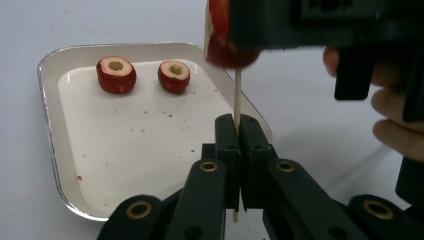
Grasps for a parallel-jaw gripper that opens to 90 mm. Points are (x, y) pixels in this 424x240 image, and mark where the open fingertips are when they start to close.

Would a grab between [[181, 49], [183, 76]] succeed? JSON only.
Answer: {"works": false, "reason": "finger_hits_object"}

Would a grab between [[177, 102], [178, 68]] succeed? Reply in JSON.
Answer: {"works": true}

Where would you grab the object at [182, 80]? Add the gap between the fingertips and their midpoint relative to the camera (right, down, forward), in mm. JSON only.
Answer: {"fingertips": [[144, 76], [198, 89]], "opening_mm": 51, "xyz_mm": [-37, -35, 204]}

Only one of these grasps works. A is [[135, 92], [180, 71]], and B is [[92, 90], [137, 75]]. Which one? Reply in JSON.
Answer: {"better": "B", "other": "finger_hits_object"}

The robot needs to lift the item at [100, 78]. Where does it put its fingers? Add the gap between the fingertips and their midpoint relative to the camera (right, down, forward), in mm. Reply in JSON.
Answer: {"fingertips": [[82, 81], [148, 83]], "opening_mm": 52, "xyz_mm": [-80, -32, 183]}

